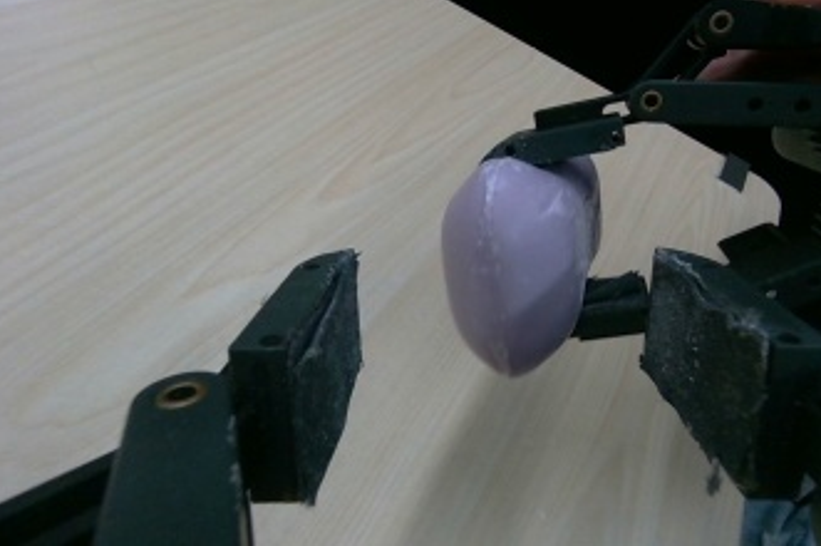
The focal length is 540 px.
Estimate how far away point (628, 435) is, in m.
0.255
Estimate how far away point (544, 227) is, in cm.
12.7
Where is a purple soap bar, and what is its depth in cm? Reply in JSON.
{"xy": [519, 222], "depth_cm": 12.4}
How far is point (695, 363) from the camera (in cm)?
8.3
